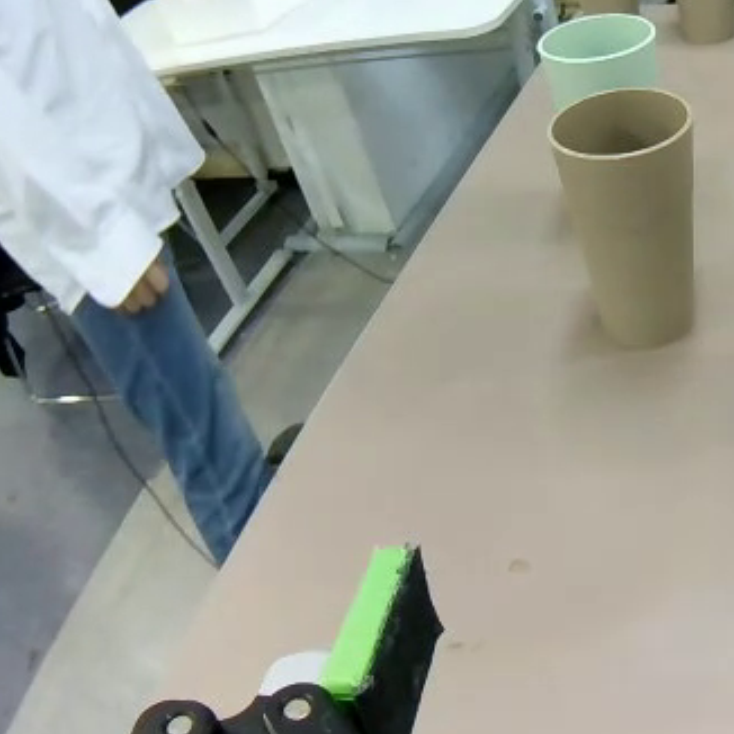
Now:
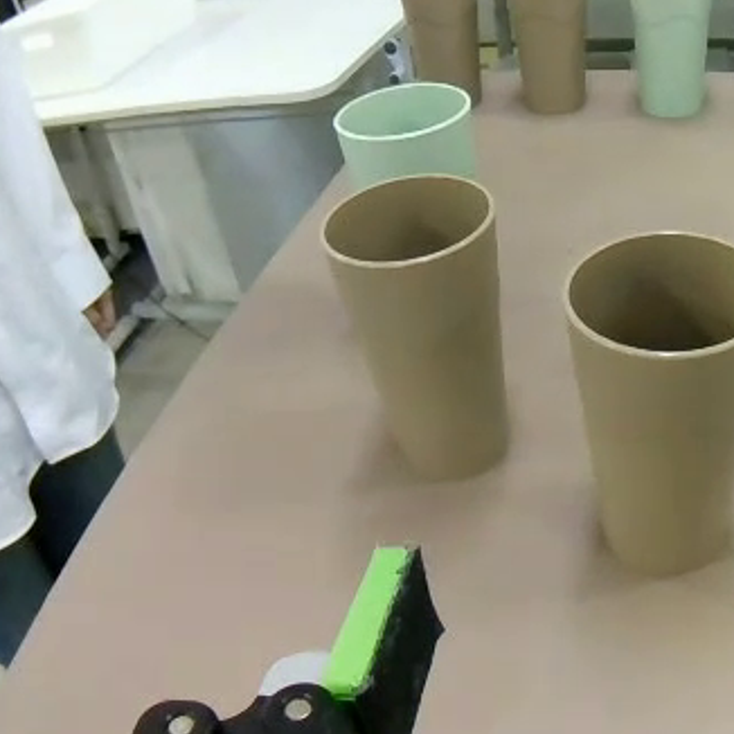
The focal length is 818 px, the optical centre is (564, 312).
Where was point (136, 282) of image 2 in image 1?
[288, 216]
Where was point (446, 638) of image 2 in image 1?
[651, 471]
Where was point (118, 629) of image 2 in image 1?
[355, 479]
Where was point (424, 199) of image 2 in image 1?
[628, 108]
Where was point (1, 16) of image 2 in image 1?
out of view
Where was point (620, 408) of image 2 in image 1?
out of view
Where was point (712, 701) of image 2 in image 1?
out of view
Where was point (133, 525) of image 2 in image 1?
[363, 395]
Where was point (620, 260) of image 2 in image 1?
out of view
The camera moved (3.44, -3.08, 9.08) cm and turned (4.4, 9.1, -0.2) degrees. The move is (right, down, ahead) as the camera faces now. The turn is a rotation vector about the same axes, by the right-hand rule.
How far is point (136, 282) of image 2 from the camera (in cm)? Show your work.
In image 1: (288, 216)
Lens distortion: too large to triangulate
Estimated depth: about 240.1 cm
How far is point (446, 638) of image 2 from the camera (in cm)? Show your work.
In image 1: (651, 471)
Lens distortion: too large to triangulate
Estimated depth: about 38.4 cm
